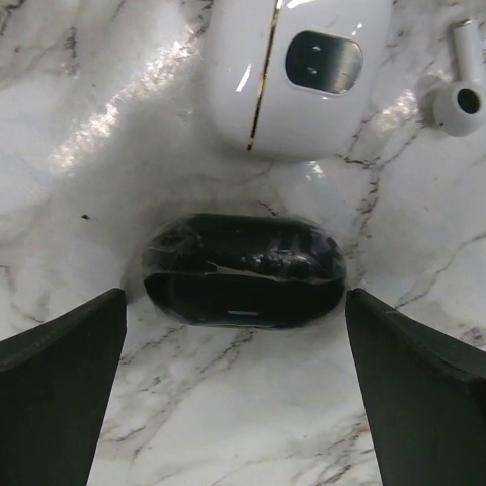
[INFO] camera depth of the black oval charging case located at (x=220, y=270): 0.120m.
[INFO] gripper lateral delta to the black oval charging case located at (x=220, y=270): Left 0.003m.
